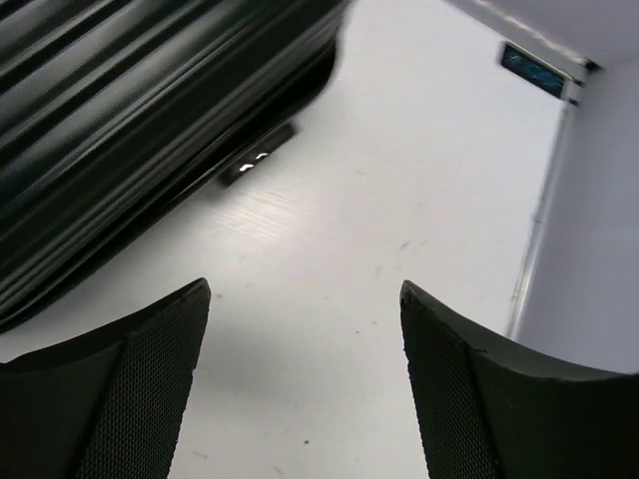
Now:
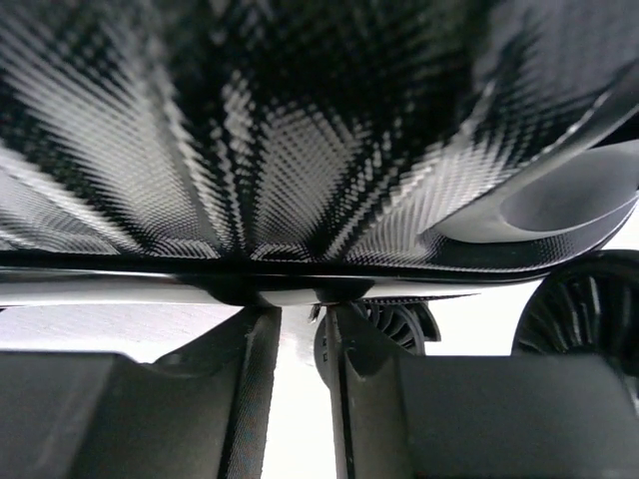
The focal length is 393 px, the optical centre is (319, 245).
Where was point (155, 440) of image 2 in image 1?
on the gripper
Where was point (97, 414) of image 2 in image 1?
on the gripper
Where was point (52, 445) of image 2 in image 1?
on the gripper
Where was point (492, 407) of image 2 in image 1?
on the gripper
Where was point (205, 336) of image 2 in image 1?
on the gripper
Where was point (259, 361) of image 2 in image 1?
on the gripper
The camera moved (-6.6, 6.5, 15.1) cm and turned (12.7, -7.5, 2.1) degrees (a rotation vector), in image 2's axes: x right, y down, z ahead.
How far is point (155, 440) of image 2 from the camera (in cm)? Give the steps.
In image 1: it moves with the camera, so can't triangulate
Depth by eye ≈ 5.0 cm
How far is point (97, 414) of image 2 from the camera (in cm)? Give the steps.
In image 1: it moves with the camera, so can't triangulate
Depth by eye ≈ 3.7 cm
